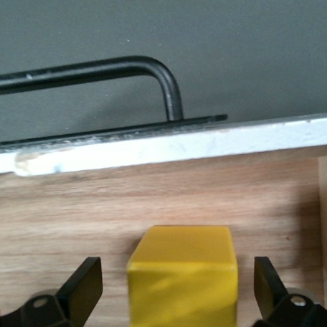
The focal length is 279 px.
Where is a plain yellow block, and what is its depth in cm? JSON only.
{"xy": [182, 284], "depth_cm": 12.5}
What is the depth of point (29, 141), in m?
0.122
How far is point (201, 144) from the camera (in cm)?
9.4
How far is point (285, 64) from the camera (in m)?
0.256
